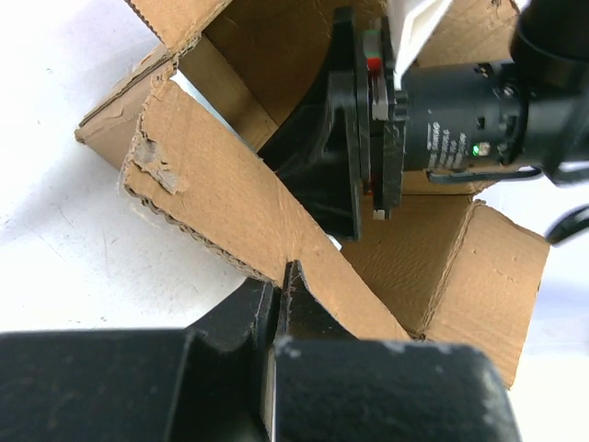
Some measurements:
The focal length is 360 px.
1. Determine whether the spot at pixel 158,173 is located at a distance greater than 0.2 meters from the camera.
Nope.
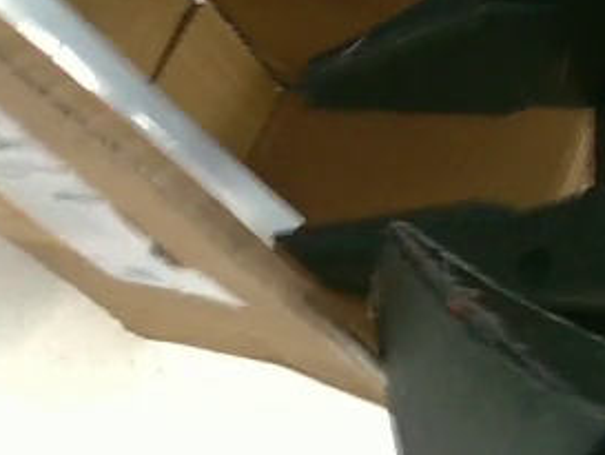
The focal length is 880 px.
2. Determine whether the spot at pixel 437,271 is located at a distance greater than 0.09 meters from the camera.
Yep.
